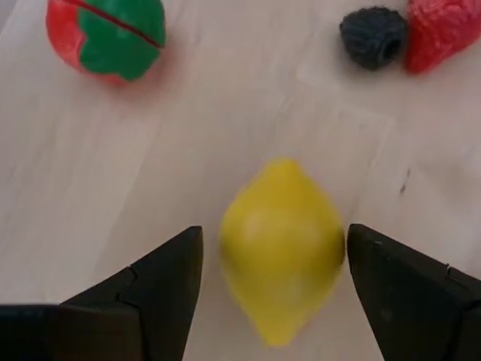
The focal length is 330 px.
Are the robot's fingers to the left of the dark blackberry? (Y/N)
Y.
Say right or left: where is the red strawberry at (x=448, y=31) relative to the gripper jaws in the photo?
Right.
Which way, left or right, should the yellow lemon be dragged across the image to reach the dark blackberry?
Right.
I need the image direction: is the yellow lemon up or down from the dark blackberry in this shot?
Down.
